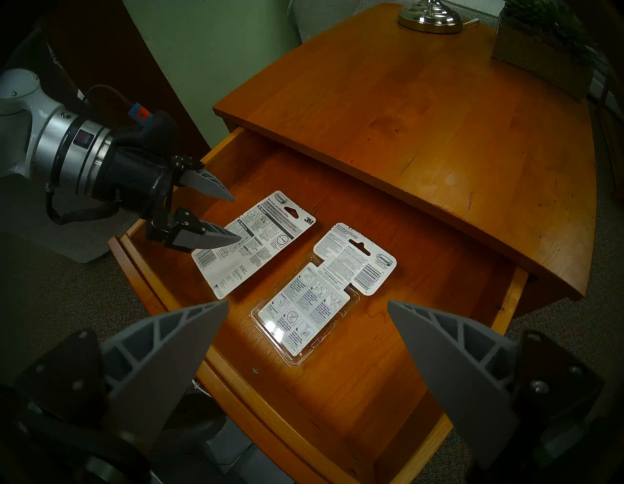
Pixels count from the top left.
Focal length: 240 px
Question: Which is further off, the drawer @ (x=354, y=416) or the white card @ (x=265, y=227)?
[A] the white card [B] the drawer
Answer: [A]

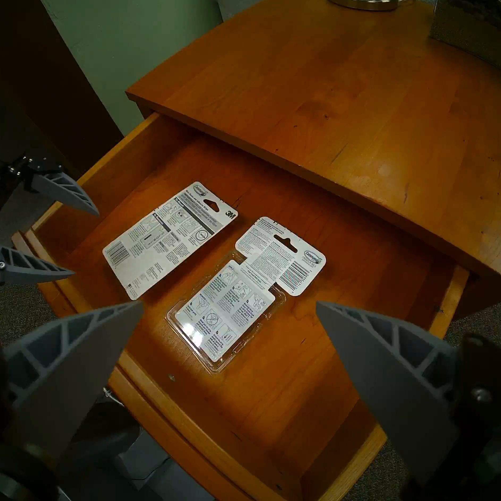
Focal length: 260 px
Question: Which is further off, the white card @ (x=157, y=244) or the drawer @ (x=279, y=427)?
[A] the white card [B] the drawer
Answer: [A]

